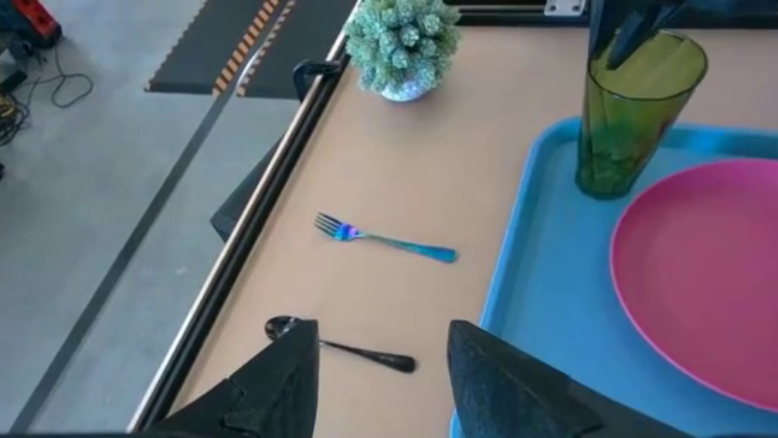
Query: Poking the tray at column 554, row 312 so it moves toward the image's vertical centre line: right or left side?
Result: right
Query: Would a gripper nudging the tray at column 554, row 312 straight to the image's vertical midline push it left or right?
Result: left
